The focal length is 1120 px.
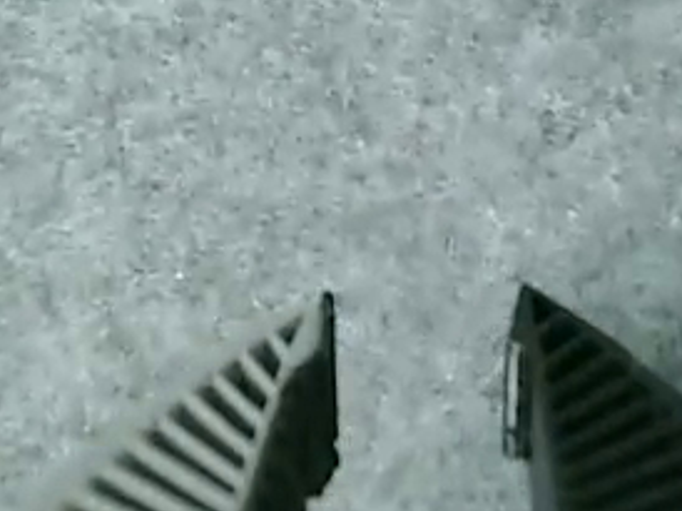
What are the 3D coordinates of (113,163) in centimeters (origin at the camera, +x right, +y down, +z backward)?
(-3.6, -1.5, -17.9)

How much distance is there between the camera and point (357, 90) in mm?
171

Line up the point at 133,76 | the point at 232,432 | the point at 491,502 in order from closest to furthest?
the point at 232,432, the point at 491,502, the point at 133,76

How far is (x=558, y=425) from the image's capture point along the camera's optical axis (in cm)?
10.3

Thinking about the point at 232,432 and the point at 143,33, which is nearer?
the point at 232,432

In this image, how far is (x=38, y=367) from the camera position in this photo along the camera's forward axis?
178mm

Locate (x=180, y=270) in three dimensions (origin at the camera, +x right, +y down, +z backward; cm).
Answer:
(-2.4, 0.2, -17.4)

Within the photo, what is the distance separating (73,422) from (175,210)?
0.113 ft

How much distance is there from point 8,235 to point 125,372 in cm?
3.0

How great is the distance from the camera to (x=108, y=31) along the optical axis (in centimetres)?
18.2

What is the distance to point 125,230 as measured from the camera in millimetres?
177

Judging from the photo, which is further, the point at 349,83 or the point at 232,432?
the point at 349,83

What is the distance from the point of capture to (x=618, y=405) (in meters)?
0.10

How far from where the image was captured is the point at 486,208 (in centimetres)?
16.4

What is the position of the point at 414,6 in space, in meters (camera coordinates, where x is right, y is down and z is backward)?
(0.011, -0.038, -0.170)

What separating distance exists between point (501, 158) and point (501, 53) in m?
0.02

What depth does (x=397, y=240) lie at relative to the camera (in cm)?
16.7

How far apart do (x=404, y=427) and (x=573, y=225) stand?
3.8cm

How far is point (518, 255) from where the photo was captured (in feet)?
0.53

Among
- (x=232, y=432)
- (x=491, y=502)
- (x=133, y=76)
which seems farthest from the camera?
(x=133, y=76)

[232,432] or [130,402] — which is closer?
[232,432]

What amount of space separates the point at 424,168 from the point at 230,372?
0.203 ft

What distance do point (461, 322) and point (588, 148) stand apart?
31mm
